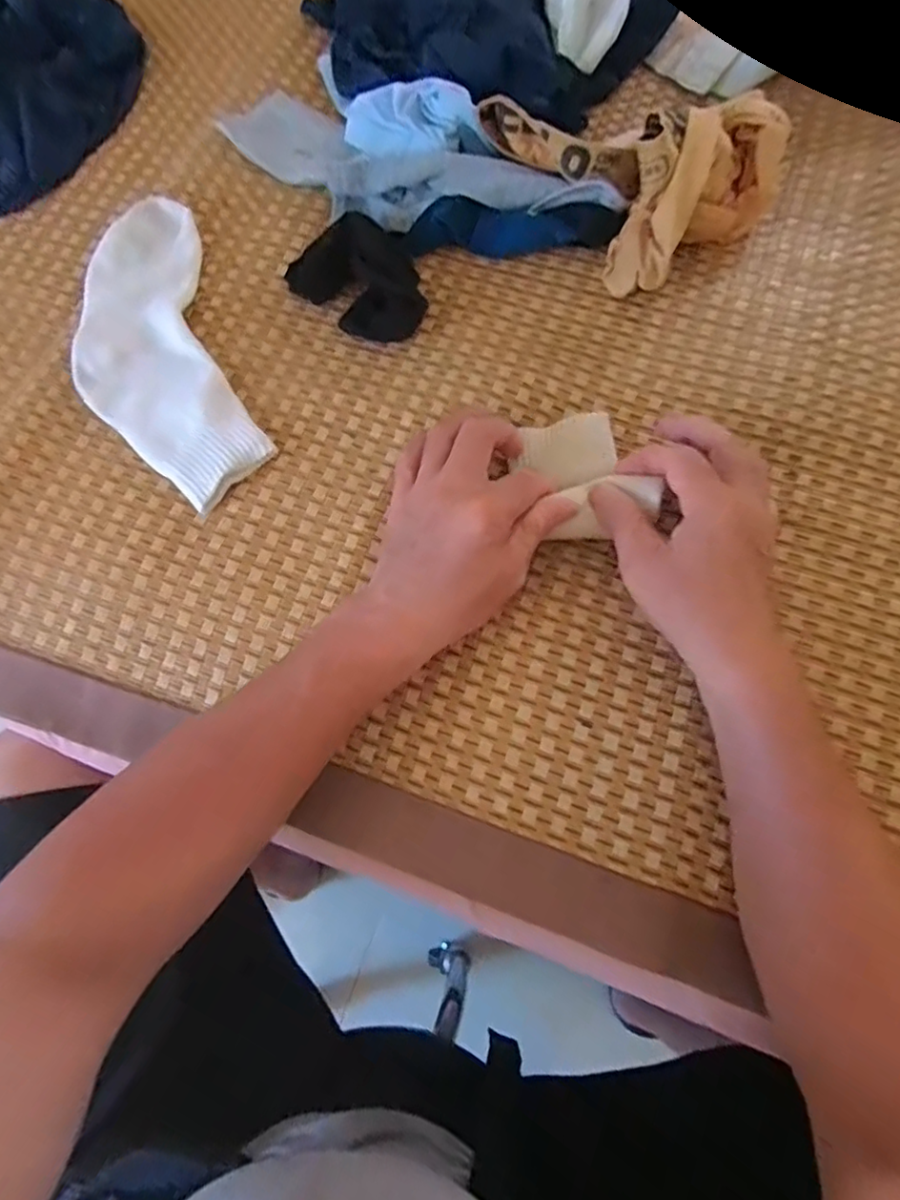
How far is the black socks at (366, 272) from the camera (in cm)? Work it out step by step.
Edges: (308, 246), (418, 329)
Actual size: about 10.5 cm
Size in the image = sqrt((418 - 308)^2 + (329 - 246)^2) = 138 px
Focal length: about 600 px
Distance from the camera = focal length * actual size / size in the image = 600 * 10.5 / 138 = 45.7 cm
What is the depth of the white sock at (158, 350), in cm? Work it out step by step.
Edges: (108, 227), (208, 514)
Actual size: about 23.2 cm
Size in the image = sqrt((208 - 108)^2 + (514 - 227)^2) = 304 px
Distance from the camera = focal length * actual size / size in the image = 600 * 23.2 / 304 = 45.8 cm
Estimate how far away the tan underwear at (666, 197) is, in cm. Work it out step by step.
Edges: (482, 128), (791, 123)
Actual size: about 23.5 cm
Size in the image = sqrt((791 - 482)^2 + (128 - 123)^2) = 309 px
Distance from the camera = focal length * actual size / size in the image = 600 * 23.5 / 309 = 45.6 cm
